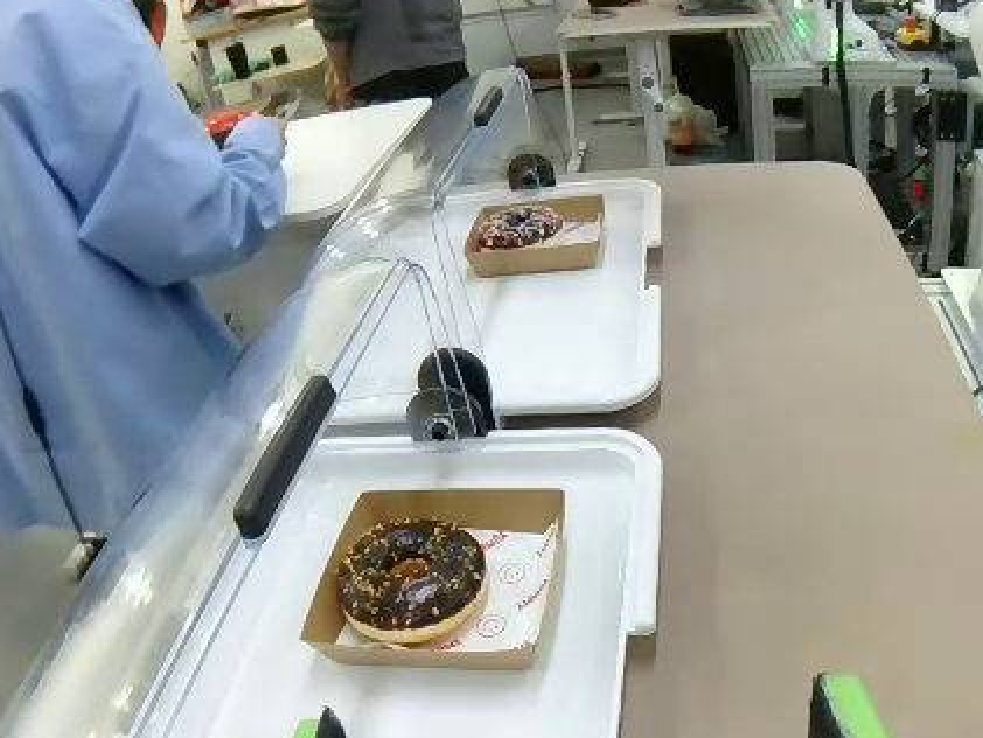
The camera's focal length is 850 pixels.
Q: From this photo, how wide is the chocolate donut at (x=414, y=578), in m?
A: The chocolate donut at (x=414, y=578): about 0.091 m.
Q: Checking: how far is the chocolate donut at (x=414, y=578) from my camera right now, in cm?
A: About 51.3 cm from the camera.
